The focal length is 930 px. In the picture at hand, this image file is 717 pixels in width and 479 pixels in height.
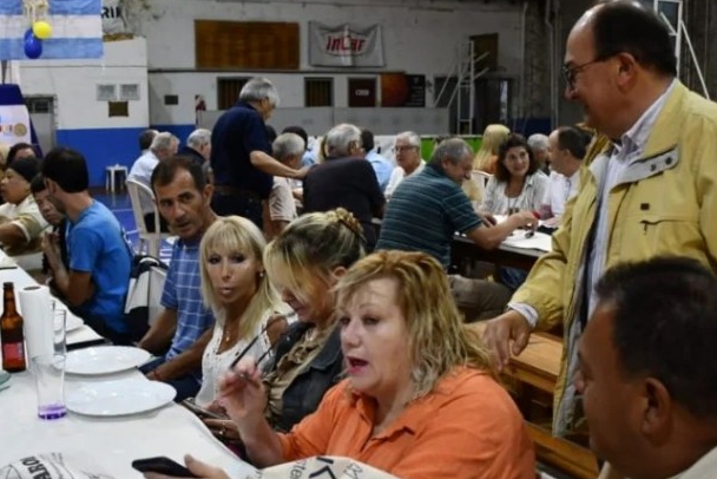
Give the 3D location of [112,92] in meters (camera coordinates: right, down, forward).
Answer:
(-4.40, -2.62, 16.62)

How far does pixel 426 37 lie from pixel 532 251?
15175 mm

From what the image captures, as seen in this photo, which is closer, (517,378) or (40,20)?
(517,378)

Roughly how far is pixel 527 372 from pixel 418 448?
7.89 ft

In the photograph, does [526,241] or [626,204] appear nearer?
[626,204]

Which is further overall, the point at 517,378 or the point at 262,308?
the point at 517,378

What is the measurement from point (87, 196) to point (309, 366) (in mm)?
2273

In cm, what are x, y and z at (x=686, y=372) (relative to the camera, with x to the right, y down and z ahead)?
(40, 16, 113)

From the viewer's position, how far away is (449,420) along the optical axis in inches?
68.1

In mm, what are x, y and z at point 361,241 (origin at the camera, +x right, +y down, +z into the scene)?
(8, 6, 2624)

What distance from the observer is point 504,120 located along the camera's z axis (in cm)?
2024

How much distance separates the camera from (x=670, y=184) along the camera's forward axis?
6.71ft

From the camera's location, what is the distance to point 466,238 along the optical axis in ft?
18.7

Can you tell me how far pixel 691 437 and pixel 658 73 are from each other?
1.15m

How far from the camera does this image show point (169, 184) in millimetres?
3583

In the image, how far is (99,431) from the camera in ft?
7.37

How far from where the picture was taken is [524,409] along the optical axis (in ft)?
13.9

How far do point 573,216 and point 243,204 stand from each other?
14.1ft

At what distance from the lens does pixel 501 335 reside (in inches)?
84.8

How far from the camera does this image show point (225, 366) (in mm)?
2896

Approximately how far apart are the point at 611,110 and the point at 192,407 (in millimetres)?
1560

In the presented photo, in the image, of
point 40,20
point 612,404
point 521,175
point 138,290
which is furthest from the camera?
point 40,20

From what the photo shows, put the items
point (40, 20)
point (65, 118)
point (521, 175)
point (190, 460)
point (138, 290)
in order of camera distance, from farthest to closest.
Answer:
point (65, 118), point (40, 20), point (521, 175), point (138, 290), point (190, 460)
